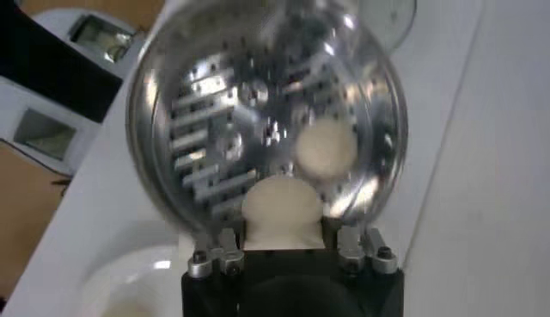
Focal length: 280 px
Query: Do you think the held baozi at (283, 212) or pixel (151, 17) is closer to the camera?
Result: held baozi at (283, 212)
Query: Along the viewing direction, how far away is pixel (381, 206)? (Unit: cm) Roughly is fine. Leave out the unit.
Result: 30
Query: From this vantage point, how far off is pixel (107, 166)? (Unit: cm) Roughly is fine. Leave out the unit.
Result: 47
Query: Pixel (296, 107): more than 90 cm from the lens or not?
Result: nope
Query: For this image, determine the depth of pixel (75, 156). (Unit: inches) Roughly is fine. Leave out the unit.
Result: 37
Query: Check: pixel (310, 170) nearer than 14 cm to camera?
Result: nope
